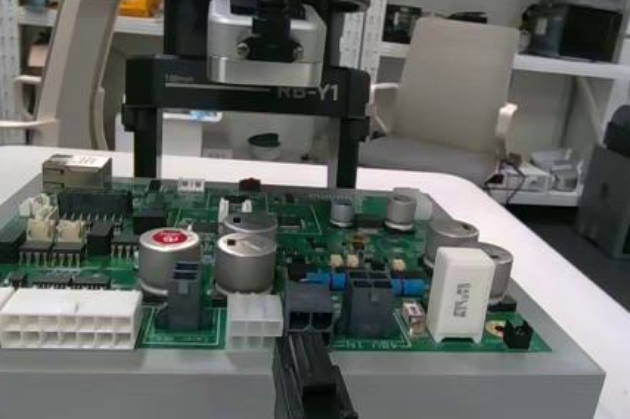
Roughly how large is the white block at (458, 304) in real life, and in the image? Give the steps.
Physical span ≈ 2.5 cm
Endpoints: (453, 336), (468, 247)
Span in pixels = √((468 - 453)² + (336 - 247)²) = 90 px
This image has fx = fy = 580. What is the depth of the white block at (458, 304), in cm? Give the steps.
Depth = focal length × physical span / span in pixels = 580 × 2.5 / 90 = 16.1 cm
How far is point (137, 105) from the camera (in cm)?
26.6
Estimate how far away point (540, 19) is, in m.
2.83
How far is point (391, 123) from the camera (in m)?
2.18
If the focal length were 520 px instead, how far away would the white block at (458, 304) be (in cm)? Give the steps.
Depth = focal length × physical span / span in pixels = 520 × 2.5 / 90 = 14.4 cm
